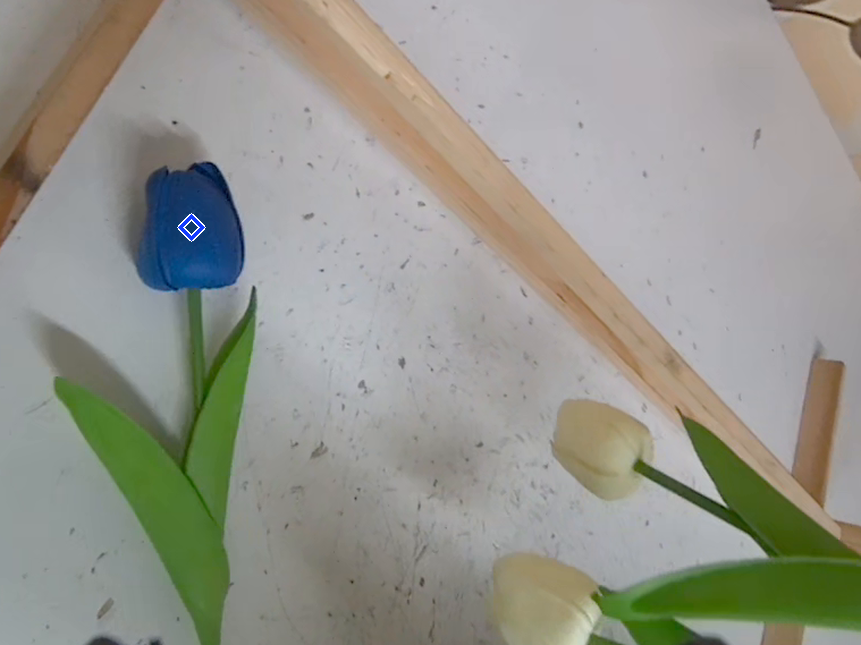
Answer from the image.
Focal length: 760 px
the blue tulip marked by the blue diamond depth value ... 10 in.
